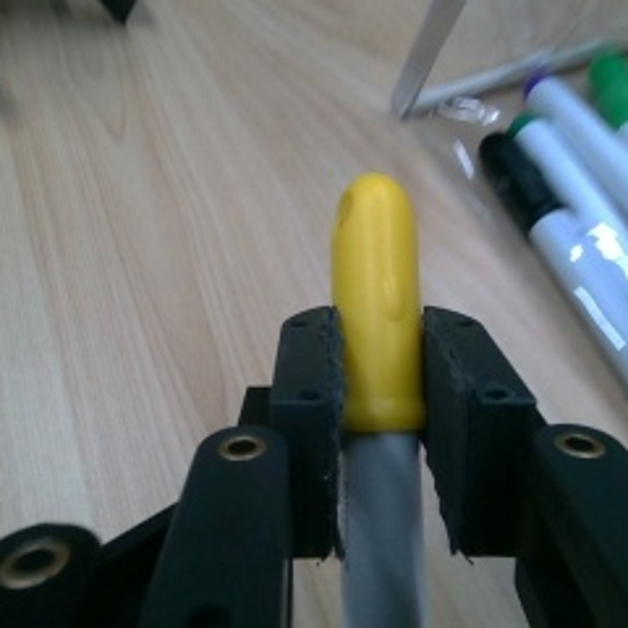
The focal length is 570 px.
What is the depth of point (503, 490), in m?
0.076
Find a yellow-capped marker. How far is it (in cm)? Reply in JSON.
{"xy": [375, 294], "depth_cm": 9.9}
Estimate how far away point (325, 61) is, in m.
0.266
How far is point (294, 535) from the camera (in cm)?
7.6
